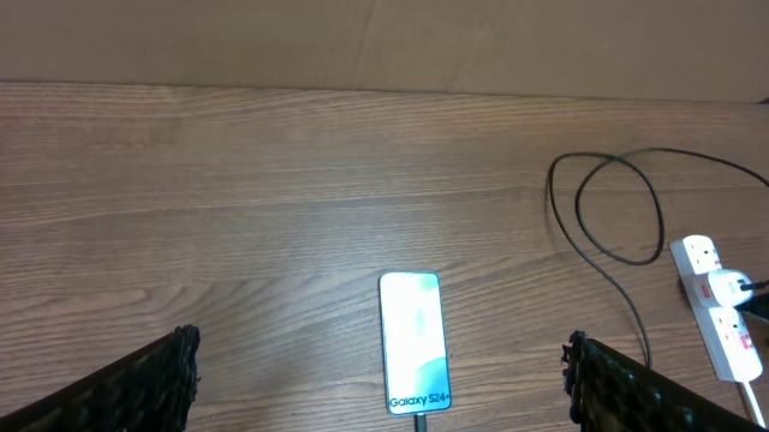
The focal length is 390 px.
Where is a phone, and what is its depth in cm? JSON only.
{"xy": [417, 383], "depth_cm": 44.4}
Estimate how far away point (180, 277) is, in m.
0.426
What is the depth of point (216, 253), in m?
0.443
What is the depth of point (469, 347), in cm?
47.9
